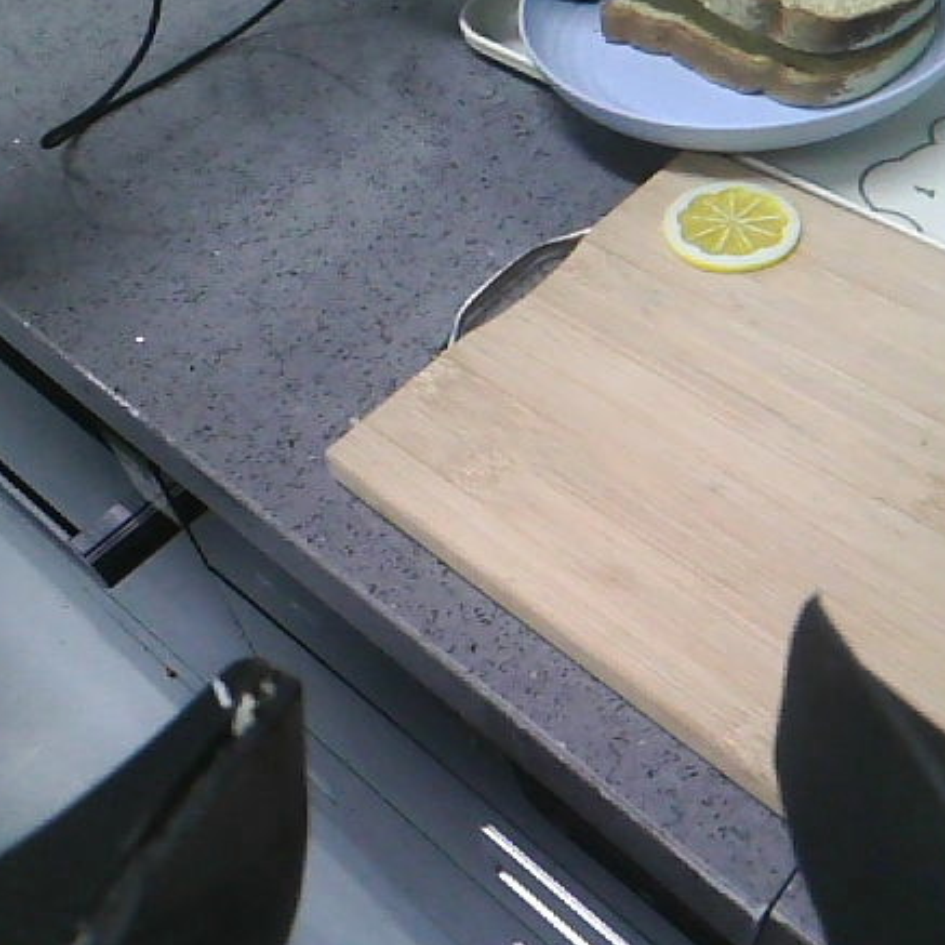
What forward advance puts the fingertips level with the wooden cutting board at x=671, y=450?
about 26.7 centimetres
Should the end effector go left or right so it's aligned with the wooden cutting board?
right
